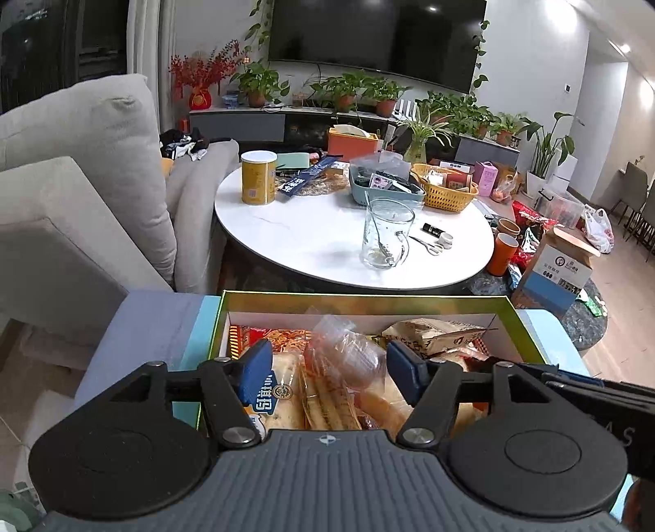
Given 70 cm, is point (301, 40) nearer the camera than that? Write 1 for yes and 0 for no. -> 0
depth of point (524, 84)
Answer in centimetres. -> 196.4 cm.
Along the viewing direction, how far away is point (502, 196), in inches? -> About 83.8 in from the camera.
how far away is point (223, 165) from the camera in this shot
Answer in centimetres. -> Estimated at 80.1 cm.
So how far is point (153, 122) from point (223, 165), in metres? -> That's roughly 0.503 m.
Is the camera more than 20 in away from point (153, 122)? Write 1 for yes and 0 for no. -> 0
